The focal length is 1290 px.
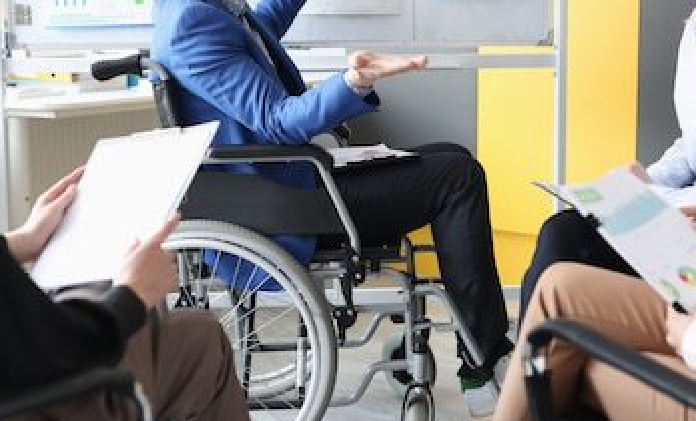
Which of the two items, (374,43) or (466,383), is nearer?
(466,383)

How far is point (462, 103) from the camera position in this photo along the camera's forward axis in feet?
13.6

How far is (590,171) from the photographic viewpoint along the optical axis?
12.5ft

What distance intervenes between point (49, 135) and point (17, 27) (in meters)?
0.66

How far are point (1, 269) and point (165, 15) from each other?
1.44 metres

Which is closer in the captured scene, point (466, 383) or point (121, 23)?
point (466, 383)

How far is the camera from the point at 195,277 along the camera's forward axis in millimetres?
2566

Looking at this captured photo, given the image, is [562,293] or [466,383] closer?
[562,293]

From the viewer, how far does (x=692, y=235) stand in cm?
187

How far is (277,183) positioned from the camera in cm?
254

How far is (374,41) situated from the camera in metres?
3.14

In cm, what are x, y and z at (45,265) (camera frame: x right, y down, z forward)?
(-39, 7, 166)

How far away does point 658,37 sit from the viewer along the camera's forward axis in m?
3.65

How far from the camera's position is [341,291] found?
2602 millimetres

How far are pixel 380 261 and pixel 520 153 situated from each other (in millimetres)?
1544

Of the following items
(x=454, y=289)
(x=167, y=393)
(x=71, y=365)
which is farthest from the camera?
(x=454, y=289)

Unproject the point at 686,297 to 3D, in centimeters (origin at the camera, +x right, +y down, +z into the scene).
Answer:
(45, 11, 168)

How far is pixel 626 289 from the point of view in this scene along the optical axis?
1815 mm

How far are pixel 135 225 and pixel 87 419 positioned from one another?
0.30 metres

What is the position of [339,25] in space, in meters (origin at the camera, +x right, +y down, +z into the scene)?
(-0.02, -0.46, 3.15)

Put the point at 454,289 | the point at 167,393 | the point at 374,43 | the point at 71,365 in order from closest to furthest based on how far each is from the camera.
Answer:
the point at 71,365
the point at 167,393
the point at 454,289
the point at 374,43

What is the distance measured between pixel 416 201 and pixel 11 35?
4.06 feet

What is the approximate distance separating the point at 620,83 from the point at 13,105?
172cm
